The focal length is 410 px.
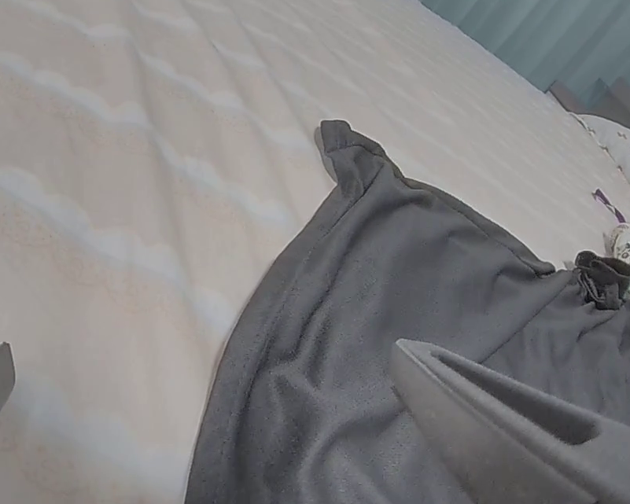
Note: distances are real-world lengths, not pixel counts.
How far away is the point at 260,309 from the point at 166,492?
9.0 cm

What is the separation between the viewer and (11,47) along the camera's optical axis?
0.595 feet

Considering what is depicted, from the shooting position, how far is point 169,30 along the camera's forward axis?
0.926 feet

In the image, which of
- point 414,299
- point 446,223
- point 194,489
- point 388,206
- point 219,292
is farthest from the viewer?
point 446,223

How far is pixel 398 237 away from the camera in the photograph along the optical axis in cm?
28.7

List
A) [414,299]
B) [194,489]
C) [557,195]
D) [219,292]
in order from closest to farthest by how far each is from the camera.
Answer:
[194,489] < [219,292] < [414,299] < [557,195]

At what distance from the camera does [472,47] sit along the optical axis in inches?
42.47

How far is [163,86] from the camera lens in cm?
24.3

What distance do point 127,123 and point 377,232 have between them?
6.81 inches

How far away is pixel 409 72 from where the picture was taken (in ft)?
1.817

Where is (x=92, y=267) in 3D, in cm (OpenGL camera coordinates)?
(-9.3, -1.0, -15.8)

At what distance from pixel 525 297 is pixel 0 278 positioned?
37.6 centimetres

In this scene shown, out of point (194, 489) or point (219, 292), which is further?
point (219, 292)

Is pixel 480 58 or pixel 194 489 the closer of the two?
pixel 194 489

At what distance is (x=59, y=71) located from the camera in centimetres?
19.5

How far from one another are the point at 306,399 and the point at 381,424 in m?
0.042

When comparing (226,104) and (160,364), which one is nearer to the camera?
(160,364)

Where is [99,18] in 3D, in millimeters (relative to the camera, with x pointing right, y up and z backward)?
(-156, 173, -240)

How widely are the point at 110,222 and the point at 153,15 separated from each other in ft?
0.710

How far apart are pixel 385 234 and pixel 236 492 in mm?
181

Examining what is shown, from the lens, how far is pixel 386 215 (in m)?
0.292

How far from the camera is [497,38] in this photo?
1.534m

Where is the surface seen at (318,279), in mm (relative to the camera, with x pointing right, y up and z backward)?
(2, -14, -221)
